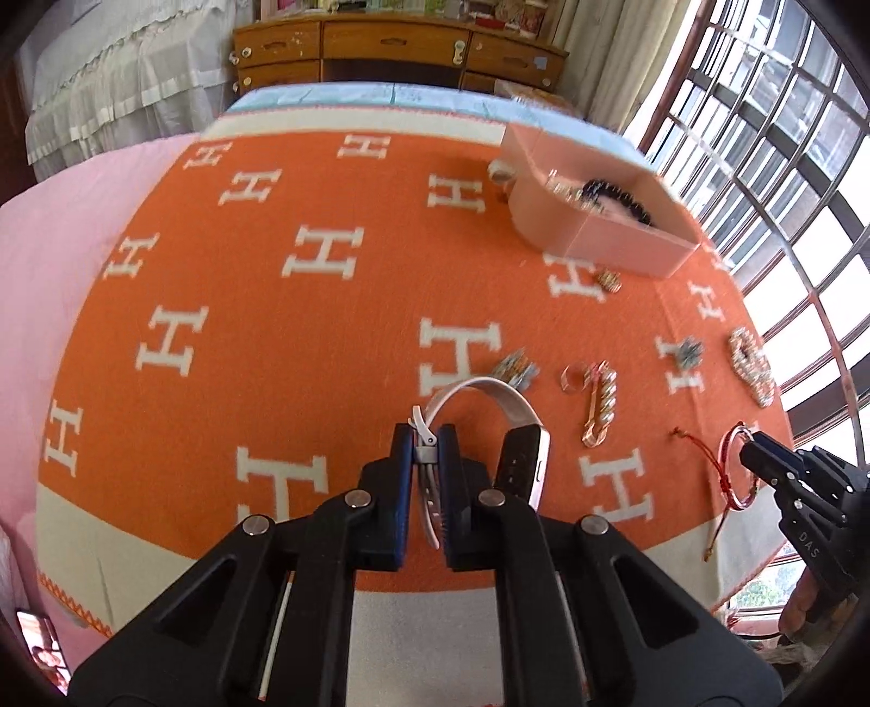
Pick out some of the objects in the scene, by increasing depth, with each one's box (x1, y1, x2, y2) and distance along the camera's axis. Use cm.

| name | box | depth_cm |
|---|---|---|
| orange blanket | [38, 109, 789, 632] | 16.6 |
| silver brooch | [491, 349, 540, 392] | 16.6 |
| silver brooch | [673, 336, 705, 371] | 19.2 |
| pink plastic box | [501, 124, 700, 278] | 20.6 |
| black bead bracelet | [582, 179, 654, 227] | 27.1 |

